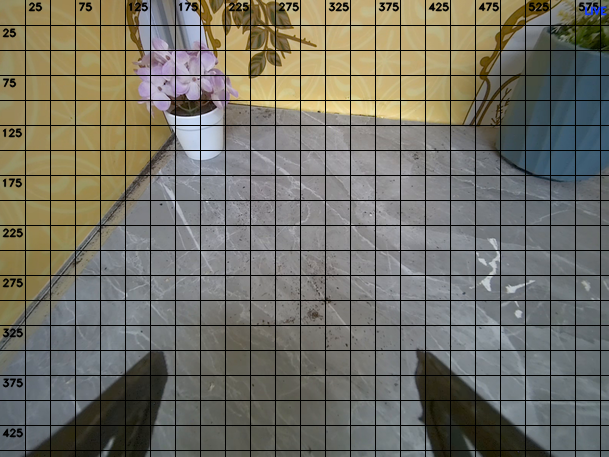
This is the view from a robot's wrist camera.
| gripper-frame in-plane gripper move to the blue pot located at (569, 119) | right 282 mm, then up 58 mm |
